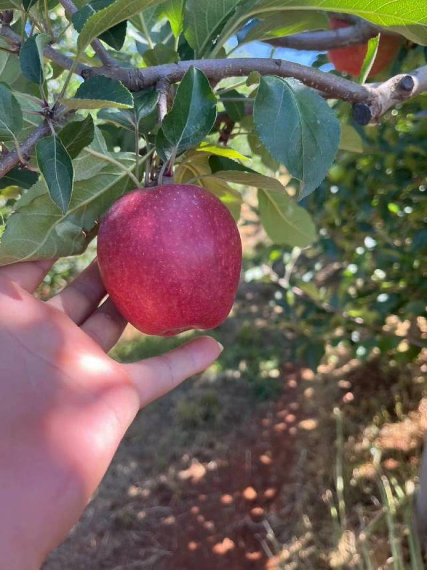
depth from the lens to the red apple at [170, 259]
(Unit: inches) ~16.8 in
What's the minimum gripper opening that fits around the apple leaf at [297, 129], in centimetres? ~3.7 cm
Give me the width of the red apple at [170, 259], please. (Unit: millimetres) ~78 mm
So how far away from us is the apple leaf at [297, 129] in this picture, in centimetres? ~39.2 cm
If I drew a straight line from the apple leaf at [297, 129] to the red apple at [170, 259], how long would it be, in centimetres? ~9.6 cm
